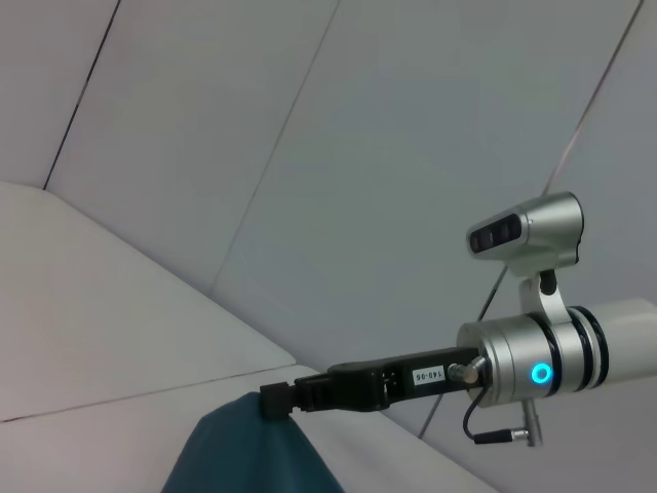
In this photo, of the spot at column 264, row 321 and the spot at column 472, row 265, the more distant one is the spot at column 264, row 321.
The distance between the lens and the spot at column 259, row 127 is nine hundred fifty-five millimetres.
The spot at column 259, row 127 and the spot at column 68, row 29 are three hundred sixty-eight millimetres apart.
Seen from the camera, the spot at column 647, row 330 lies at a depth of four hundred fifty-four millimetres.
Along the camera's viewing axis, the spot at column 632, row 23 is seven hundred thirty-three millimetres out.
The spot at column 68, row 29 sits one thousand twenty-seven millimetres from the camera.
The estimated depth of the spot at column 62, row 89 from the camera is one thousand seventy millimetres.
